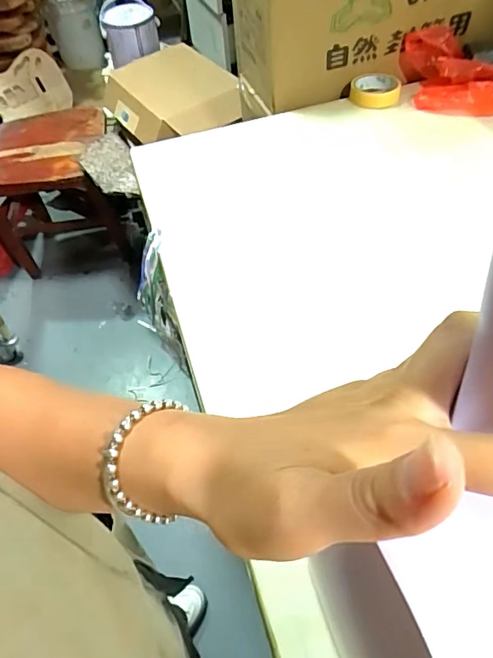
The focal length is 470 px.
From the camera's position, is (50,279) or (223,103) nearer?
(223,103)

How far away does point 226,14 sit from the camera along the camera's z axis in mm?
1328

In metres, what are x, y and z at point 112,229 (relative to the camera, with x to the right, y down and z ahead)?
(-0.505, -0.374, 1.790)

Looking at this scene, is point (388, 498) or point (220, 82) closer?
point (388, 498)

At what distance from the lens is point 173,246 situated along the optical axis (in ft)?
3.713

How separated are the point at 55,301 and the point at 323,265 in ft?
3.420

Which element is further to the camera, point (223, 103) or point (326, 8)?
point (223, 103)

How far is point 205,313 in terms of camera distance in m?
1.258

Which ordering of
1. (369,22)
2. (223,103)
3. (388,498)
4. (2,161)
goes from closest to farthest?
1. (388,498)
2. (369,22)
3. (223,103)
4. (2,161)

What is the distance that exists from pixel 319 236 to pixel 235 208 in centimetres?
20.6

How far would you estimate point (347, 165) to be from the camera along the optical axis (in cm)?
95.6

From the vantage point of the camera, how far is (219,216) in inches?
42.84

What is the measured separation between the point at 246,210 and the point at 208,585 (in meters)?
0.841

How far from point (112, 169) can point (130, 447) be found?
4.222 feet

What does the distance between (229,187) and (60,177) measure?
66.0 centimetres

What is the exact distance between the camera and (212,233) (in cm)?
112.4

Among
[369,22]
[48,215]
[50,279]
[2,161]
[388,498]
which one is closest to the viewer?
[388,498]

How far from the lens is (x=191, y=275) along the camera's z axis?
1.196m

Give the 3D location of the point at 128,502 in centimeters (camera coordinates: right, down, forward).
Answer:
(-5.0, 7.3, 20.1)

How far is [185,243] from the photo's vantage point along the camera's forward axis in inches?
44.82

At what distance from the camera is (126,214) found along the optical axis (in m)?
1.845

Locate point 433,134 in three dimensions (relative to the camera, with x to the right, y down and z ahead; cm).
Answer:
(34.5, -35.8, 87.4)

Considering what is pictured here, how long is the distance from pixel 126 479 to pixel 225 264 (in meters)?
1.013
